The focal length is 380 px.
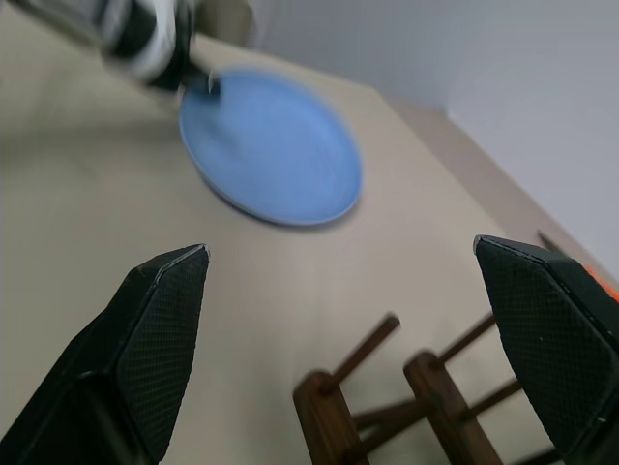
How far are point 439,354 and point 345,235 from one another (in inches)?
5.32

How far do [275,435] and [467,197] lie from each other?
0.464 metres

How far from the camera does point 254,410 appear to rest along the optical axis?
0.733ft

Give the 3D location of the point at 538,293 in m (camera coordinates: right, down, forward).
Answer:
(0.047, 0.012, 0.075)

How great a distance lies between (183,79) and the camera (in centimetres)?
32.9

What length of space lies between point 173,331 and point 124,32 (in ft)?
0.838

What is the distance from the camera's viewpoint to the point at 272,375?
243 millimetres

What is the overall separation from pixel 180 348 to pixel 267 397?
0.168m

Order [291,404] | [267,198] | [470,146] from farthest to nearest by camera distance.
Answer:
[470,146] > [267,198] > [291,404]

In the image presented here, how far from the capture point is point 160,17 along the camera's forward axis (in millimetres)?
267

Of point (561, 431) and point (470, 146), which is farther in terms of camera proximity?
point (470, 146)

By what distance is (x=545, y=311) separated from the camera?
73 mm

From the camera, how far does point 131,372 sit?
6.1 centimetres

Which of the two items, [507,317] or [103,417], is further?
[507,317]

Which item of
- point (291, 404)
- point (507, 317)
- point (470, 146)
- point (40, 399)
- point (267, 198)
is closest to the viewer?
point (40, 399)

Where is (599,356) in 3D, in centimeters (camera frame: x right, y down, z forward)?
(4.7, 2.0, 6.0)

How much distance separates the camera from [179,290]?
82 mm

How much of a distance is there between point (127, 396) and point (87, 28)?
270 mm

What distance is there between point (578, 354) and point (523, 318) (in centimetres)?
1.7

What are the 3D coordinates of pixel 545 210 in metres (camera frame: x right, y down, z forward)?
(0.418, -0.037, 0.654)

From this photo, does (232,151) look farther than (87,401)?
Yes

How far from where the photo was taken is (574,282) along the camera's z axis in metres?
0.070

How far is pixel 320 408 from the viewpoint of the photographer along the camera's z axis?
0.730 ft
